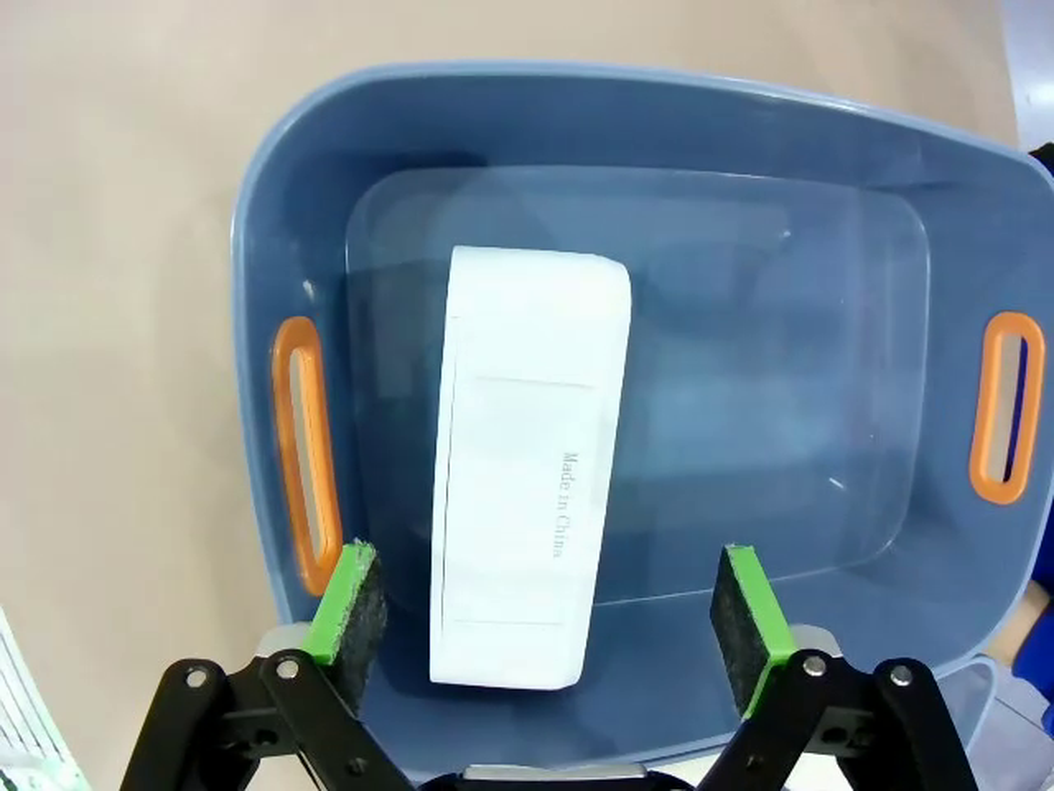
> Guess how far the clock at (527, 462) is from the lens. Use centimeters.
About 15.4cm.
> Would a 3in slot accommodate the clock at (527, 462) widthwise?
Yep
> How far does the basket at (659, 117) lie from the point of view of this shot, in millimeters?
Its depth is about 155mm.
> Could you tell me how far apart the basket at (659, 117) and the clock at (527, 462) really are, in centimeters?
Straight line: 10.4cm.
